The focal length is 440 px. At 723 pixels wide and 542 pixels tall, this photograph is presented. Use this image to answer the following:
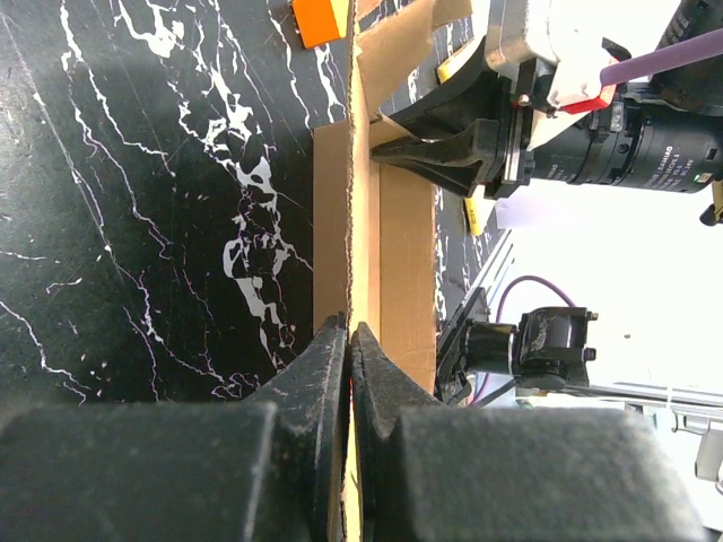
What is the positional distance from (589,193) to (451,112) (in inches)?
20.21

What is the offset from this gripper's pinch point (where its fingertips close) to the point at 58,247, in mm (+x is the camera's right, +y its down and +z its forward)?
(-110, -29, 16)

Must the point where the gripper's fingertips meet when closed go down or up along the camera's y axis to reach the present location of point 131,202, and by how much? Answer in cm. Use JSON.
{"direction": "up", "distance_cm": 5.0}

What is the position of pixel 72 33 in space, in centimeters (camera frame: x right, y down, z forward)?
(-10.9, -9.3, 16.9)

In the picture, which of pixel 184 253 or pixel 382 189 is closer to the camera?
pixel 184 253

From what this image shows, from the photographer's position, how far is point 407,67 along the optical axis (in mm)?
226

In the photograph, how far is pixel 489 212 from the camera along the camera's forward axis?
677 mm

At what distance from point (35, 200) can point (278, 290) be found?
137mm

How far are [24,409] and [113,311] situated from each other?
0.046m

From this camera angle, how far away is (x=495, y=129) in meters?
0.235

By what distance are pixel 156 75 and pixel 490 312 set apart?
1.760 feet

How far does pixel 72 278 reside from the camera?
170mm

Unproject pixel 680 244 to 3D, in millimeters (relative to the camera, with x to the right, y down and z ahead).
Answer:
(491, -44, 657)

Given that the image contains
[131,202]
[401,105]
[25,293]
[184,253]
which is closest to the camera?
[25,293]

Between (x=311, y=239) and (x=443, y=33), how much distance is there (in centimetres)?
35.3

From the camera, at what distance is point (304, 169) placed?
292 millimetres

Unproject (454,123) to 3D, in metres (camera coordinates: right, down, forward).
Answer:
(0.064, -0.094, 0.277)

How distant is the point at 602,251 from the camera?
71.3 cm

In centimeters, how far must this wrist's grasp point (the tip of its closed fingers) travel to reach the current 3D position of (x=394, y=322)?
18.0

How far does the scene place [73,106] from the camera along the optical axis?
17.0 centimetres

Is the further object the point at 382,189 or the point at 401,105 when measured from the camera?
the point at 401,105

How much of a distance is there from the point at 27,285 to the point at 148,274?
0.157 feet

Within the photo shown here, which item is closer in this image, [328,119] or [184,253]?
[184,253]

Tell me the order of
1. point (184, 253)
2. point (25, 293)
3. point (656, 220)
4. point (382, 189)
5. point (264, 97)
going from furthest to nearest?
point (656, 220), point (382, 189), point (264, 97), point (184, 253), point (25, 293)

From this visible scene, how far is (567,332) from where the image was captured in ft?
1.555

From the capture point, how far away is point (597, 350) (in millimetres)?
456

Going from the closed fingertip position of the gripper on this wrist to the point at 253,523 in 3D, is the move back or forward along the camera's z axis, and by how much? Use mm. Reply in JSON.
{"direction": "back", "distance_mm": 118}
